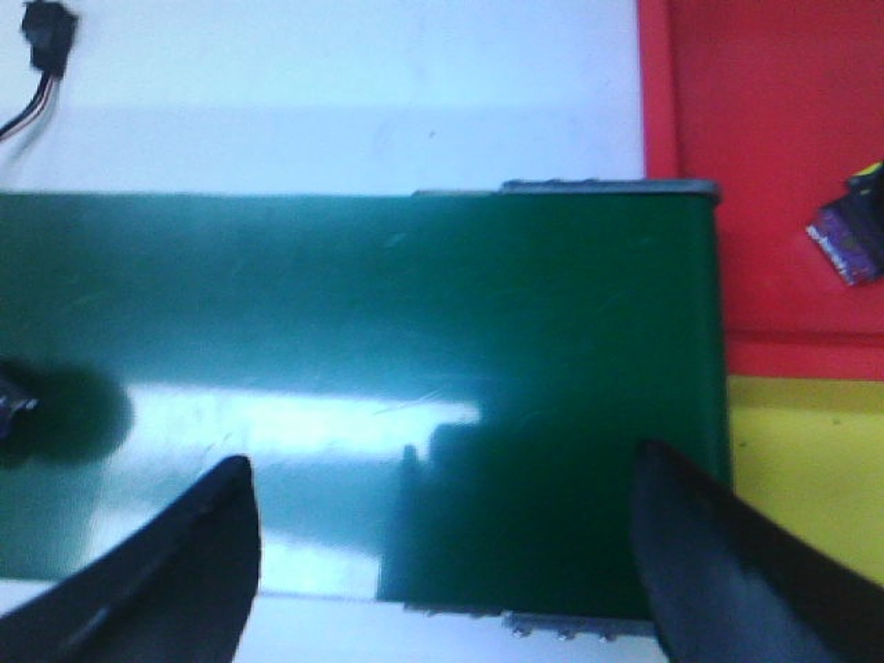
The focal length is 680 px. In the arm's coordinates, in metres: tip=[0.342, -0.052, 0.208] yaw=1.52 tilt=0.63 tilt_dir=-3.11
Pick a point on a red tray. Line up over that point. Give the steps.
Red tray: at (774, 166)
Spot straight below the gripper: (476, 501)
Gap right in the image ≈ 0.141 m
Gap up in the image ≈ 0.147 m
Image right, in the arm's axes = (cos(yaw), sin(yaw)) = (cos(1.52), sin(1.52)) = (0.051, 0.999)
Image up, in the arm's axes = (-sin(yaw), cos(yaw)) = (-0.999, 0.051)
Move = gap right * image right + gap up * image up = 0.141 * (0.051, 0.999) + 0.147 * (-0.999, 0.051) = (-0.140, 0.148) m
Target = tip + move = (0.342, -0.052) + (-0.140, 0.148) = (0.202, 0.096) m
Distance to move = sqrt((-0.140)^2 + 0.148^2) = 0.204 m
Already lined up (within 0.02 m)? 0.204 >= 0.02, so no
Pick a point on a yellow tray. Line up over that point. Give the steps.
Yellow tray: at (808, 471)
Spot straight below the gripper: (476, 501)
Gap right in the image ≈ 0.138 m
Gap up in the image ≈ 0.011 m
Image right, in the arm's axes = (cos(yaw), sin(yaw)) = (cos(1.52), sin(1.52)) = (0.051, 0.999)
Image up, in the arm's axes = (-sin(yaw), cos(yaw)) = (-0.999, 0.051)
Move = gap right * image right + gap up * image up = 0.138 * (0.051, 0.999) + 0.011 * (-0.999, 0.051) = (-0.004, 0.138) m
Target = tip + move = (0.342, -0.052) + (-0.004, 0.138) = (0.338, 0.086) m
Distance to move = sqrt((-0.004)^2 + 0.138^2) = 0.138 m
Already lined up (within 0.02 m)? 0.138 >= 0.02, so no
